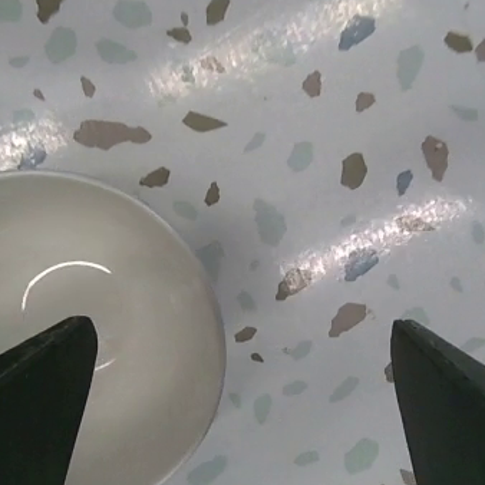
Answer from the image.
### Which side of the fingers is the white bowl near [20, 320] on, and how far over (mm)?
100 mm left

### Compute the distance along the gripper's forward axis from the finger tips to the white bowl near [20, 320]. I need it in mm.
53 mm

